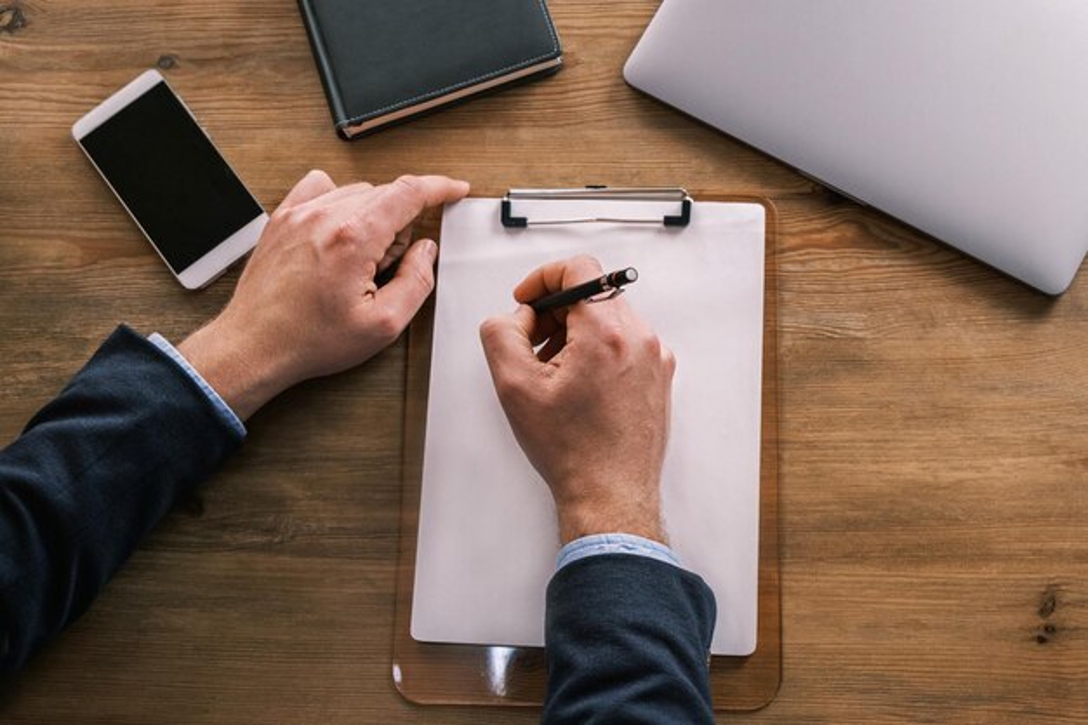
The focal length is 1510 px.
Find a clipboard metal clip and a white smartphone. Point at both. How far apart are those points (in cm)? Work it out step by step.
Clipboard metal clip: pixel (598, 197), depth ≈ 98.6 cm
White smartphone: pixel (171, 179), depth ≈ 99.3 cm
Difference across the image ≈ 28.1 cm
Depth difference = 99.3 − 98.6 = 0.7 cm
Total distance = √(difference across the image² + depth difference²) = √(28.1² + 0.7²) = 28.1 cm
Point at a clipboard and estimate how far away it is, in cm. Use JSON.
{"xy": [529, 663], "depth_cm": 94.7}
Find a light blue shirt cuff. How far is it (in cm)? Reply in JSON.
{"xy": [614, 548], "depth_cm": 87.8}
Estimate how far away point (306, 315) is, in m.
0.955
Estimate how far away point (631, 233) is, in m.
0.979
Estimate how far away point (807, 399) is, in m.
0.961
